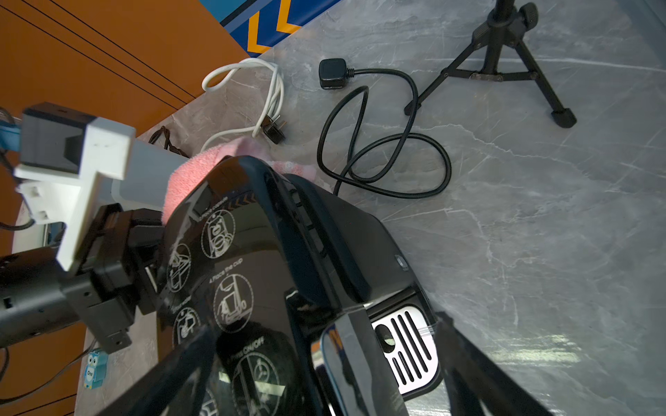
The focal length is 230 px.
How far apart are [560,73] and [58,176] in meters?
0.47

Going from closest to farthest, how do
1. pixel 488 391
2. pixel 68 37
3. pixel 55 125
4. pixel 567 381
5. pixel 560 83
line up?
1. pixel 488 391
2. pixel 55 125
3. pixel 567 381
4. pixel 560 83
5. pixel 68 37

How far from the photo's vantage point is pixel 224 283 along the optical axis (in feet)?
0.36

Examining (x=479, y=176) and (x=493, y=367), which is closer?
(x=493, y=367)

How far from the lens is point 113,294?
0.16 meters

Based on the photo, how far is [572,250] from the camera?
23.4cm

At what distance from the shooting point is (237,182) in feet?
0.41

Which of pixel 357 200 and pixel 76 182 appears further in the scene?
pixel 357 200

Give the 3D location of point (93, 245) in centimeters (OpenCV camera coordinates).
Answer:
(-16.3, 2.8, 16.4)

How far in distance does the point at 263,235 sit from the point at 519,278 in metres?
0.28

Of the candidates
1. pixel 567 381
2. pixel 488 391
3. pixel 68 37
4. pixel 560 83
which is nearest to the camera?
pixel 488 391

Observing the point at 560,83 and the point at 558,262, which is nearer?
the point at 558,262

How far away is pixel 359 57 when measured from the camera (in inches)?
15.89

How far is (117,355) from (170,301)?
0.63 m

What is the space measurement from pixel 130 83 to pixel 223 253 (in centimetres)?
69.6

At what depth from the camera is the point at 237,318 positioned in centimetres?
10.1

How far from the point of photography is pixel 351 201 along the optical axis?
353mm

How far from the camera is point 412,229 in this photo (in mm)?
305

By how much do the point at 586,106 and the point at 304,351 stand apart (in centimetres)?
36.6

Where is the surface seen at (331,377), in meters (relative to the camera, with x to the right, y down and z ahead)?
(0.002, 0.060, 0.086)

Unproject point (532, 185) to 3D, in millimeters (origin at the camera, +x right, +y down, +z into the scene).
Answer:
(230, -18, 259)

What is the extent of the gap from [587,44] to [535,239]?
0.22 m

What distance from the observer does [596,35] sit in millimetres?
263
